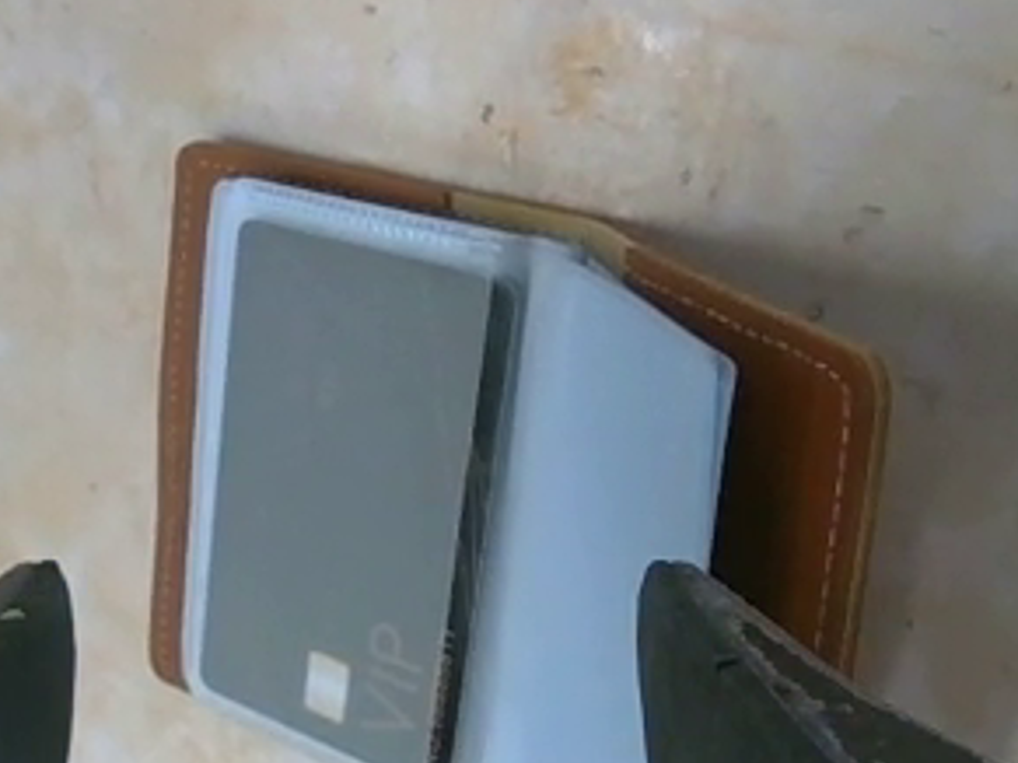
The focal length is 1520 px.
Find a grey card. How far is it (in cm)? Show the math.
Pixel: (369, 334)
Endpoints: (309, 737), (378, 248)
Size in pixels = √((378 − 309)² + (737 − 248)²) = 494 px
Physical size ≈ 8.5 cm
Distance = focal length × physical size ÷ size in pixels = 1520 × 8.5 ÷ 494 = 26.2 cm
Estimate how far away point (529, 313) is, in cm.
22.1
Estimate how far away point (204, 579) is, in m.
0.271
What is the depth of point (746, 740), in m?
0.105
